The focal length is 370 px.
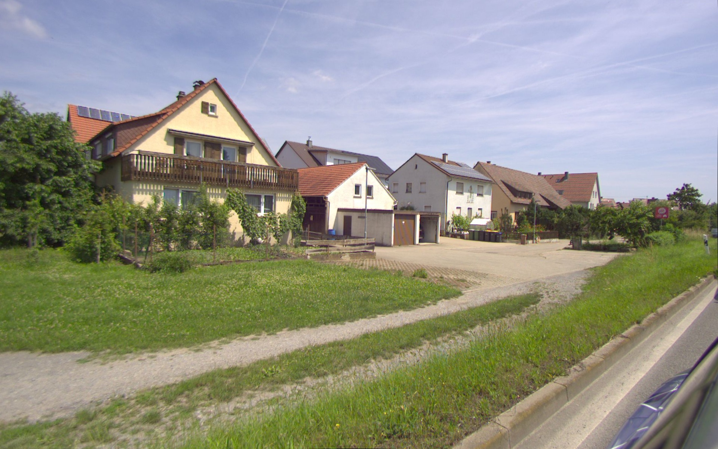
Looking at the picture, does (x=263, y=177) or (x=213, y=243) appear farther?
(x=263, y=177)

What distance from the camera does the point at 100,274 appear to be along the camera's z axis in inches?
415

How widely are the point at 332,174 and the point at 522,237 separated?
63.9 feet

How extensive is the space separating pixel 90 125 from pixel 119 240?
75.0 ft

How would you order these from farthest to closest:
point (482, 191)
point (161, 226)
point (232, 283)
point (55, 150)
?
point (482, 191) > point (55, 150) > point (161, 226) > point (232, 283)

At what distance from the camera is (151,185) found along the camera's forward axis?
58.1ft

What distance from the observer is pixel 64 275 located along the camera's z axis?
10161 millimetres

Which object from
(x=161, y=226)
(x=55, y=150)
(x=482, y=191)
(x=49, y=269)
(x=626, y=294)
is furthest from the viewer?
(x=482, y=191)

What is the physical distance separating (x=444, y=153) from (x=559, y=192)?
36.0 m

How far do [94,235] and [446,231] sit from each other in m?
34.7

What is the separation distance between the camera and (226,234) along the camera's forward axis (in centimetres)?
2035

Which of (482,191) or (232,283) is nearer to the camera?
(232,283)

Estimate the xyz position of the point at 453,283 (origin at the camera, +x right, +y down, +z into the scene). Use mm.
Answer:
(2952, 1813, 11069)

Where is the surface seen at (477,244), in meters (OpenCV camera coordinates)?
(10.74, 2.00, 32.38)

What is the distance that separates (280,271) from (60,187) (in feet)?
43.5

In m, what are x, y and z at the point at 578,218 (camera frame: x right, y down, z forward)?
(28.32, -0.24, 46.86)

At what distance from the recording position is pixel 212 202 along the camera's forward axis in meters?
17.9

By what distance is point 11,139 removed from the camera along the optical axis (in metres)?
17.1

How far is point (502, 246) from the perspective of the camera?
101 ft

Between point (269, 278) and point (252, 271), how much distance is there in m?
1.00

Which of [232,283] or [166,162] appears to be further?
[166,162]

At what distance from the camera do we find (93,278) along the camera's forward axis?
9.60 meters

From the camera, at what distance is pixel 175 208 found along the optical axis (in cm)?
1648
